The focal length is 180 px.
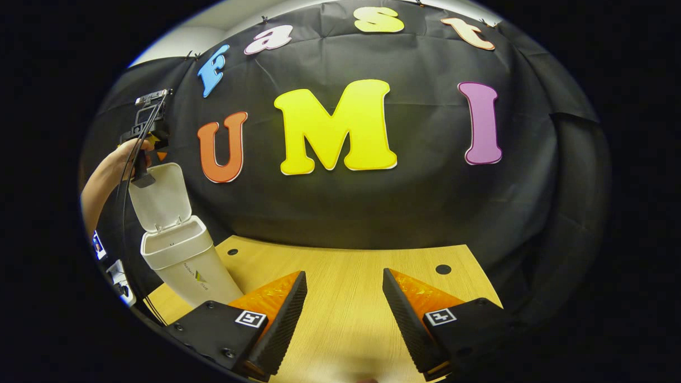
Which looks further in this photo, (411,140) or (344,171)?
(344,171)

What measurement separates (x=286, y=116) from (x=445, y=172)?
49.9 cm

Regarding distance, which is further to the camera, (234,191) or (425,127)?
(234,191)

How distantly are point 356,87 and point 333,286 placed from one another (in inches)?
25.49

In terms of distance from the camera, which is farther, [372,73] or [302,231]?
[302,231]

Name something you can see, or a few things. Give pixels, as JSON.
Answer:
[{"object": "bin", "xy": [180, 261]}]

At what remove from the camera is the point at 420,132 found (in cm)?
41.3

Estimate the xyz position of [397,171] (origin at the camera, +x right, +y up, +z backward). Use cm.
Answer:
(15.3, 6.3, -46.2)

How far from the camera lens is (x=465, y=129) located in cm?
37.3

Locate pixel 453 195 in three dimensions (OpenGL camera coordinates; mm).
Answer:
(336, -11, -452)

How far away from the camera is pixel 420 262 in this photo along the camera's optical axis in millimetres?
506

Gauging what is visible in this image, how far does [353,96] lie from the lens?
0.422m

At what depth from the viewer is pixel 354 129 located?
45.0 cm

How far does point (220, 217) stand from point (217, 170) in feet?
0.857

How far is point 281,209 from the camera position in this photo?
1.944 feet

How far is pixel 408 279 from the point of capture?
0.117 m

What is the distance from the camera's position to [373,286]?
43.8 centimetres

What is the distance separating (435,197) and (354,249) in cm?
36.2
